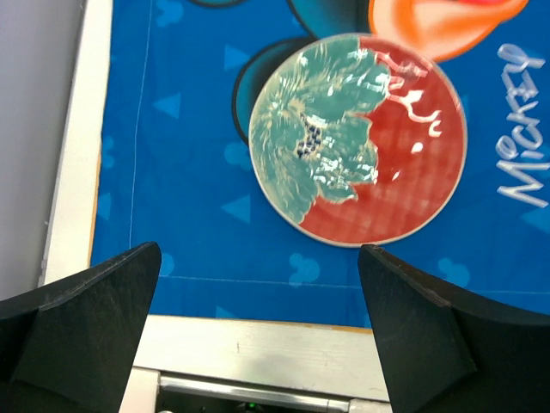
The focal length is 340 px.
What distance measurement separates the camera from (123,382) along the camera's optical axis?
11.4 cm

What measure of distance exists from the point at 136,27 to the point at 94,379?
40.8 centimetres

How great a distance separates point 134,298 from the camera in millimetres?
122

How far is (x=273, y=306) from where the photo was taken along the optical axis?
353 millimetres

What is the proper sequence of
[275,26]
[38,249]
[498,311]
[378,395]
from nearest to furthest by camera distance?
[498,311] → [378,395] → [275,26] → [38,249]

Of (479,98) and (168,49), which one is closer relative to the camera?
(479,98)

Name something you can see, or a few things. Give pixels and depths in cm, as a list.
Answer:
- mat [172,172]: 37.1 cm
- plate [357,142]: 35.3 cm

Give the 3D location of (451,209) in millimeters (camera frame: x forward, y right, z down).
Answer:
(348, 188, -3)

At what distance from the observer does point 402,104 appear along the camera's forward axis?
0.348m

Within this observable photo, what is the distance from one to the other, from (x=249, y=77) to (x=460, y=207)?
26.6 cm

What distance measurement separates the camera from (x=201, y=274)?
0.361m

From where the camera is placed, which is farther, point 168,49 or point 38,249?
point 38,249

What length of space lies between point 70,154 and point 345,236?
32.3cm

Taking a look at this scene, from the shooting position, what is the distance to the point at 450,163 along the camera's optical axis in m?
0.332

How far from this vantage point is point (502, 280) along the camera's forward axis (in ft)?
1.114

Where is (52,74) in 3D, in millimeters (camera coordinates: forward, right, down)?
(415, -274, -172)

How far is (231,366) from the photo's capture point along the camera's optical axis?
0.354 meters

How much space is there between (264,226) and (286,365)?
14.7cm
